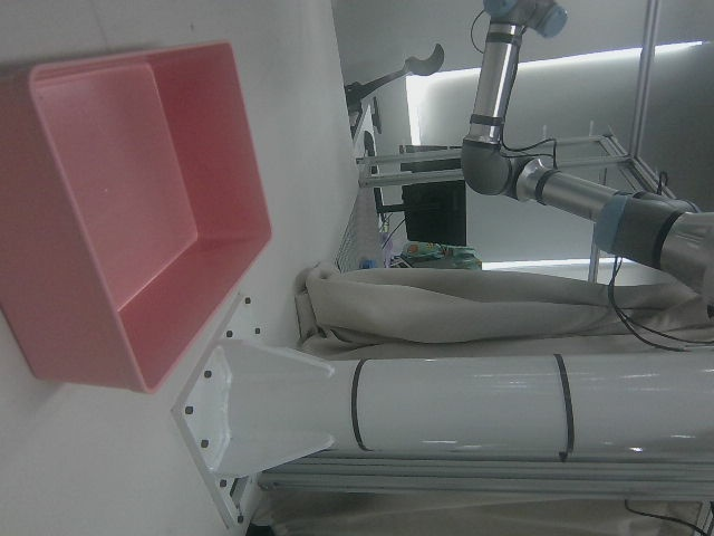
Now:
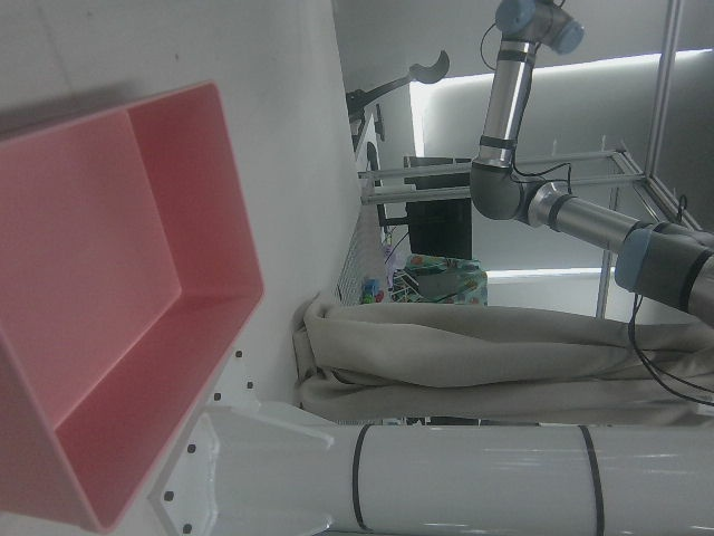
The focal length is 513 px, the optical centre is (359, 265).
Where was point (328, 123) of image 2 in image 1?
[327, 104]
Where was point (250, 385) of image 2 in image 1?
[258, 331]
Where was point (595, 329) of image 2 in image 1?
[577, 291]
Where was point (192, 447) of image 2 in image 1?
[208, 373]
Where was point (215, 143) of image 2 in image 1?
[230, 97]
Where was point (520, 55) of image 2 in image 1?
[507, 37]
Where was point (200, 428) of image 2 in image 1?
[215, 358]
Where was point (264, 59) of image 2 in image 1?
[268, 37]
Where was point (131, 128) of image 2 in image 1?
[155, 84]
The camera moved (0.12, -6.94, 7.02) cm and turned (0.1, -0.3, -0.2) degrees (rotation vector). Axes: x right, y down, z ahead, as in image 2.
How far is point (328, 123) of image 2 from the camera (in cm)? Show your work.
In image 1: (327, 104)
Lens distortion: small
Without the rotation = (327, 104) rotated by (-0.1, 0.3, 0.2) degrees = (330, 105)
Disparity in y = 105 − 123 = -18 px
Pixels from centre = 105 − 265 = -160 px
Depth = (focal length × move down − pixels from centre × move ahead) / disparity = (513 × (-6.94) − (-160) × 7.02) / (-18) = (-3560.22 − (-1123.2)) / (-18) = -2437.02 / (-18) = 135.4 cm
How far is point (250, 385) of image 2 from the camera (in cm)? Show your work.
In image 1: (258, 331)
Lens distortion: small
Without the rotation = (258, 331) rotated by (-0.1, 0.3, 0.2) degrees = (261, 331)
Disparity in y = 331 − 385 = -54 px
Pixels from centre = 331 − 265 = 66 px
Depth = (focal length × move down − pixels from centre × move ahead) / disparity = (513 × (-6.94) − 66 × 7.02) / (-54) = (-3560.22 − 463.32) / (-54) = -4023.54 / (-54) = 74.5 cm
